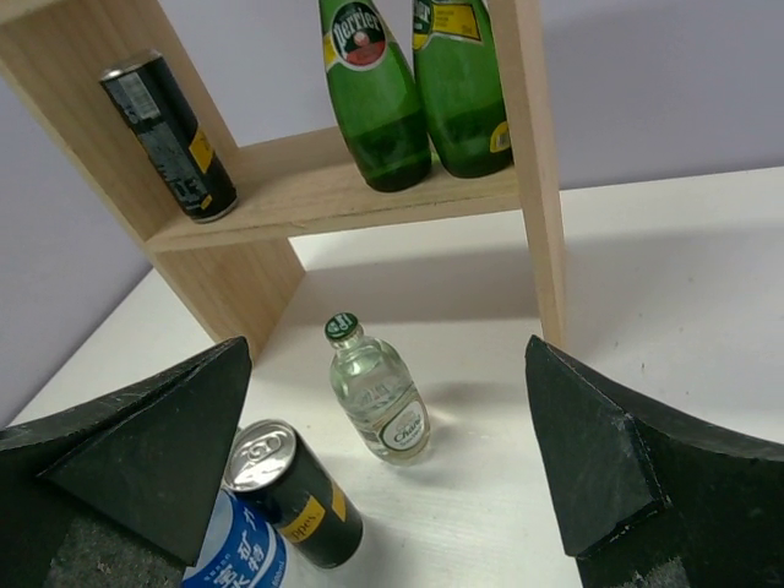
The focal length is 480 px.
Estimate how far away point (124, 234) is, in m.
0.888
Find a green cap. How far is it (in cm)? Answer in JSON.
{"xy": [344, 324], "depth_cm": 36.3}
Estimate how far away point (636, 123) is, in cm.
62.5
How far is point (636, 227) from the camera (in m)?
0.594
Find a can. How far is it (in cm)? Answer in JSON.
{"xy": [140, 85], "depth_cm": 39.0}
